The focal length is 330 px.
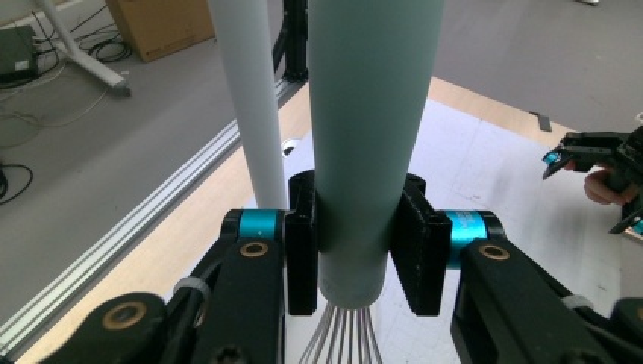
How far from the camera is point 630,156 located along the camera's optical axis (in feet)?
1.303

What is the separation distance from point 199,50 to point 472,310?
2.020 metres

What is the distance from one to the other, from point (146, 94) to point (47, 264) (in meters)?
0.858

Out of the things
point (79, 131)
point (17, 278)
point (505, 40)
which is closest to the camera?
point (17, 278)

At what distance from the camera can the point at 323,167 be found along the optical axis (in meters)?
0.083

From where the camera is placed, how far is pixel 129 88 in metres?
1.576

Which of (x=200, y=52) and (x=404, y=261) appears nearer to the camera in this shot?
(x=404, y=261)

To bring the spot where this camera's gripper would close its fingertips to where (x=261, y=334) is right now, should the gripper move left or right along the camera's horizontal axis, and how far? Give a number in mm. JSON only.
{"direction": "left", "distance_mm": 18}

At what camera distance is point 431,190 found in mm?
524

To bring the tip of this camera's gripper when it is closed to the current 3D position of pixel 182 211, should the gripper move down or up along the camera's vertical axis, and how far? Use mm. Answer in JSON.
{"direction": "down", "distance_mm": 36}

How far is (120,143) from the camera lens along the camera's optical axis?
53.77 inches

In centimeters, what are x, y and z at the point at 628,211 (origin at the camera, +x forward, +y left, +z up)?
(40.9, -38.4, -3.7)

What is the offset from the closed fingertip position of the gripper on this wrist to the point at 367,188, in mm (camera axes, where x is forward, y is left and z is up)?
(-33, -2, 6)

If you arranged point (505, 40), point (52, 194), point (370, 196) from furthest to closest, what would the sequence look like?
point (505, 40)
point (52, 194)
point (370, 196)

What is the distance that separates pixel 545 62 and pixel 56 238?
8.309ft

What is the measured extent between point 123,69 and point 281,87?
0.814 metres

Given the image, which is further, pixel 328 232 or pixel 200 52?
pixel 200 52

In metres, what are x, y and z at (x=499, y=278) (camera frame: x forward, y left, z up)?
(0.061, -0.033, -0.018)

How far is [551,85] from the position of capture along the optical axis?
5.896 ft

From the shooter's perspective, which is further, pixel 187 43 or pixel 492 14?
pixel 492 14

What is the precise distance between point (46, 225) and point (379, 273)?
4.610 feet

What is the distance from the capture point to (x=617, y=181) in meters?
0.441

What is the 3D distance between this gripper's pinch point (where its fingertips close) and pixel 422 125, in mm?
543

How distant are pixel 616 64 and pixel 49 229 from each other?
297.1 cm

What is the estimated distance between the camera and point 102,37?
182.4 cm

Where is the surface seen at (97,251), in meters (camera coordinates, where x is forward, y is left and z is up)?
(1.056, 0.724, -0.223)

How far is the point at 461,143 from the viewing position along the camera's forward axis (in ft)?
1.941
